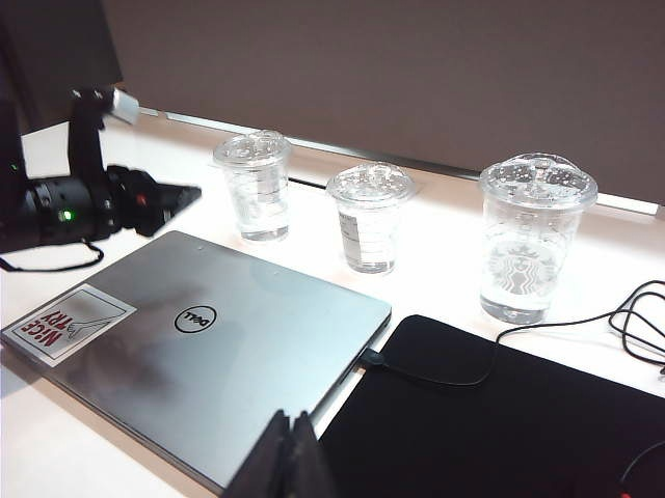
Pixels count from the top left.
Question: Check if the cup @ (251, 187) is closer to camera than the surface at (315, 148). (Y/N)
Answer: Y

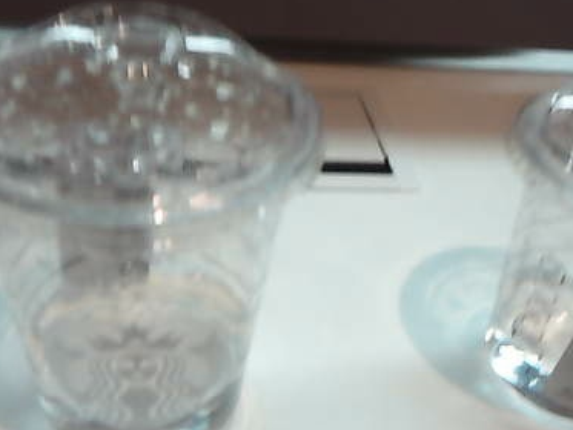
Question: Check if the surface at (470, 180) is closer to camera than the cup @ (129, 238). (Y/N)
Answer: N

